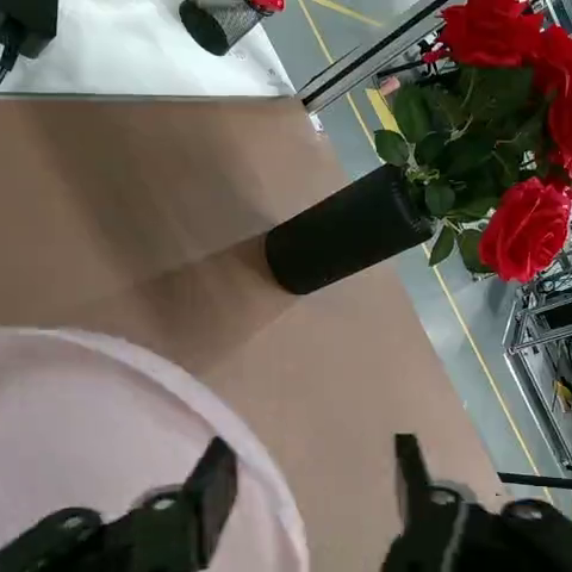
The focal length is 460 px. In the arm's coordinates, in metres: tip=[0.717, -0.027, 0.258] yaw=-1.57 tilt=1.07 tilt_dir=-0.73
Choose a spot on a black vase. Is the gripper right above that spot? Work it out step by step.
Black vase: pixel (368, 223)
Where the gripper would land: (23, 519)
Offset right in the image ≈ 0.183 m
Offset up in the image ≈ 0.290 m
Image right, in the arm's axes = (cos(yaw), sin(yaw)) = (cos(-1.57), sin(-1.57)) = (0.001, -1.000)
Image up, in the arm's axes = (-sin(yaw), cos(yaw)) = (1.000, 0.001)
Move = offset right × image right + offset up × image up = 0.183 × (0.001, -1.000) + 0.290 × (1.000, 0.001) = (0.290, -0.183) m
New position = tip + move = (0.717, -0.027) + (0.290, -0.183) = (1.007, -0.210) m
Length of the move = √(0.290² + (-0.183)²) = 0.343 m
Lined up (within 0.02 m)? 0.343 ≥ 0.02, so no
